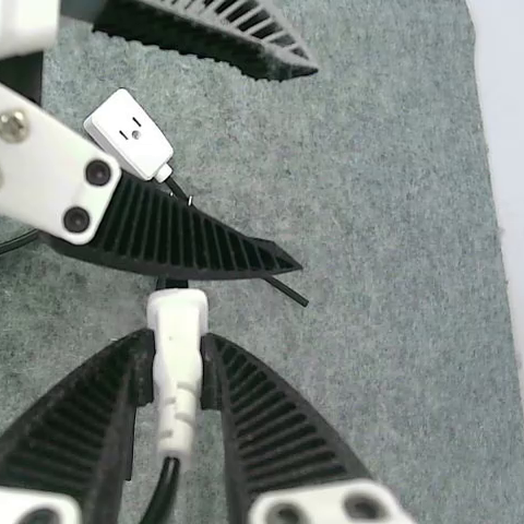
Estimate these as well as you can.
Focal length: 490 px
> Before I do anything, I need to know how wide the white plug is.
Approx. 0.5 inches.
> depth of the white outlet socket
Approx. 11.4 inches.
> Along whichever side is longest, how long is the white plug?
Approx. 1.7 inches.
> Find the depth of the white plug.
Approx. 4.7 inches.
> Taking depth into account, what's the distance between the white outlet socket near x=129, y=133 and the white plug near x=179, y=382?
Approx. 8.1 inches.
